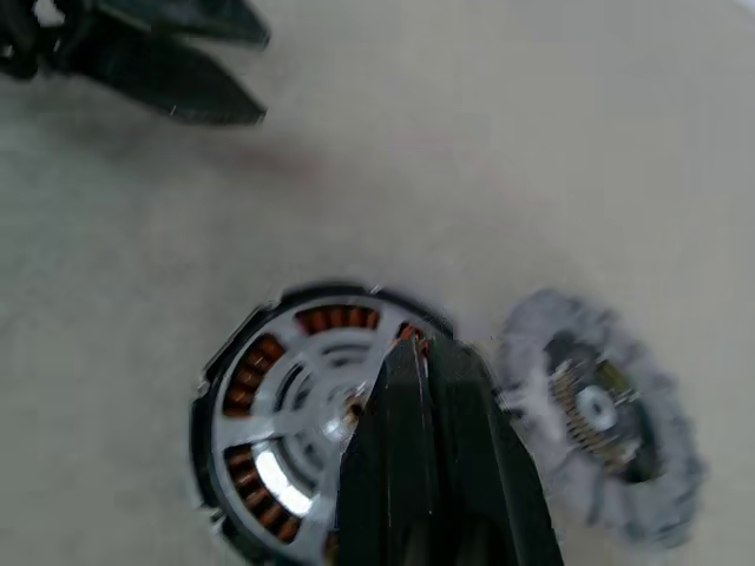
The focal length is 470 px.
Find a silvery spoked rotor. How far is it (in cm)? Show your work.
Location: (309, 407)
Endpoints: (222, 538), (366, 287)
Size in the image = sqrt((366 - 222)^2 + (538 - 287)^2) = 289 px
Actual size ≈ 8.0 cm
Depth = focal length * actual size / size in the image = 470 * 8.0 / 289 = 13.0 cm
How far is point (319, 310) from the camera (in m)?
0.148
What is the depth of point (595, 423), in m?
0.151
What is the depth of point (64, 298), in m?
0.155
